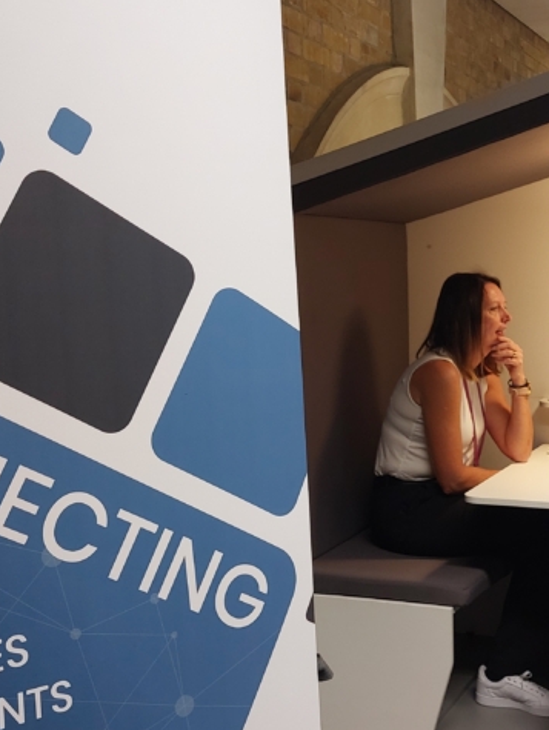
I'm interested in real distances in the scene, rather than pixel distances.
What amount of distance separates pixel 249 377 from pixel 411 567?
177 cm

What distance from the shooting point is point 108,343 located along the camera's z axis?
1.64m

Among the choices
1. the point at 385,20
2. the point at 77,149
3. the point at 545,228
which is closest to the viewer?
the point at 77,149

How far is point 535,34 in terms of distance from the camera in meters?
8.41

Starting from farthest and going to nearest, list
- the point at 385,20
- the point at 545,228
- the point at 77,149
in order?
the point at 385,20
the point at 545,228
the point at 77,149

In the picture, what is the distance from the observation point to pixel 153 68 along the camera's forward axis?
1.65m

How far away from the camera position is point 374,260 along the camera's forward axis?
4077 mm

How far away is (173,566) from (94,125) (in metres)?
0.63

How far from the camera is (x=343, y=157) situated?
10.5 feet

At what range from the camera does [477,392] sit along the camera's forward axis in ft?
12.3

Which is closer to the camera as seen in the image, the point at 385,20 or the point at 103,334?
the point at 103,334

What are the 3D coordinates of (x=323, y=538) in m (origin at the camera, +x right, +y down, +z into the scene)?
(0.16, 0.54, 3.65)

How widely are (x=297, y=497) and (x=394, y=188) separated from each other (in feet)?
6.31

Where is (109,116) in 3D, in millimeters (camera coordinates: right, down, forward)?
(-220, -337, 1615)

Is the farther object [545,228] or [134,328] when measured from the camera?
[545,228]

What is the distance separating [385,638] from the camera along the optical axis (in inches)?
130

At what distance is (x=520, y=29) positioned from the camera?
26.4 feet

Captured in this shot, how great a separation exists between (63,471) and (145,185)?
41 cm

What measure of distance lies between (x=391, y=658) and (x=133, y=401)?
6.20ft

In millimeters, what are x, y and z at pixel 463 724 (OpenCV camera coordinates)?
(552, 1050, 3386)

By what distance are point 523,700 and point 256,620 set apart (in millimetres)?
1949

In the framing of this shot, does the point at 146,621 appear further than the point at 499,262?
No

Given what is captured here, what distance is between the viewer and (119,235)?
164cm
